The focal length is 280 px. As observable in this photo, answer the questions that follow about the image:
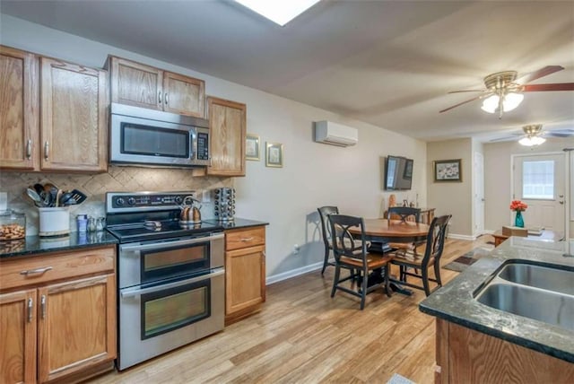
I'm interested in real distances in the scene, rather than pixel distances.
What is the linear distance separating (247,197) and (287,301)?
1.24 meters

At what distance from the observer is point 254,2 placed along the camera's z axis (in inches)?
66.9

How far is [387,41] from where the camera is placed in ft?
7.25

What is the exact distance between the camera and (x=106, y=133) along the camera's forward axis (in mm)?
2041

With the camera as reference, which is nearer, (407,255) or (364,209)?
(407,255)

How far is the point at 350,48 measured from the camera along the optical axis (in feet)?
7.59

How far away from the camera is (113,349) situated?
1.82 m

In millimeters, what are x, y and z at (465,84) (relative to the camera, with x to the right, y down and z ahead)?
(2004, -1201, 3100)

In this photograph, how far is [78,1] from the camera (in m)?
1.76

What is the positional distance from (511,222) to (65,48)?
856cm

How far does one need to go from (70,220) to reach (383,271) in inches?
127

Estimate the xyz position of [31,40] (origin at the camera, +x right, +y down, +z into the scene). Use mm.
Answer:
(-1840, -1090, 1995)

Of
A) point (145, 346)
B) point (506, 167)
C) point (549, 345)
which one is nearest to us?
point (549, 345)

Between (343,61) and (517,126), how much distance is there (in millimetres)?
4456

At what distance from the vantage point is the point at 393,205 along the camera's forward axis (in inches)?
221

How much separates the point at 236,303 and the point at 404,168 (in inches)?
186

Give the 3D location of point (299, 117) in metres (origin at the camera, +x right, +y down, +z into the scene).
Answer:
(0.17, -1.03, 3.86)

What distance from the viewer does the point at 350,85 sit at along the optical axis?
3168 mm

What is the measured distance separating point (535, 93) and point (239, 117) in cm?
358

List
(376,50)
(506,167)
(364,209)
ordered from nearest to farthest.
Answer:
(376,50)
(364,209)
(506,167)

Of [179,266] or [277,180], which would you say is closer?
[179,266]

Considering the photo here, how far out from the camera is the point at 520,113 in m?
4.23

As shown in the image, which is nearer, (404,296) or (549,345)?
(549,345)
